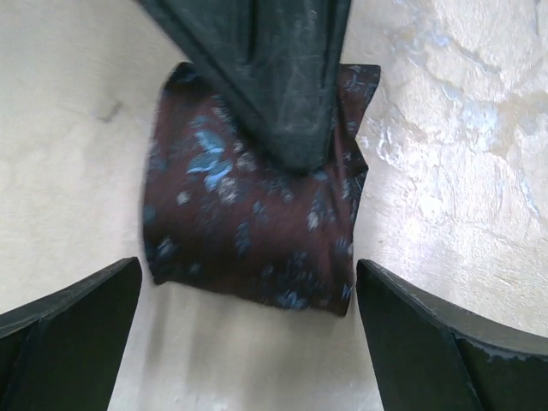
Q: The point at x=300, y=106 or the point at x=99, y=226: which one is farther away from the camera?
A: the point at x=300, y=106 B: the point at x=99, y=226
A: B
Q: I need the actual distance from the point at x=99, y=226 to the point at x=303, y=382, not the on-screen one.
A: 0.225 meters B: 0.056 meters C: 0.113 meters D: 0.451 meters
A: C
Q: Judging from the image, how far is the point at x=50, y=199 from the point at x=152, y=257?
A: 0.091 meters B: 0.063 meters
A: A
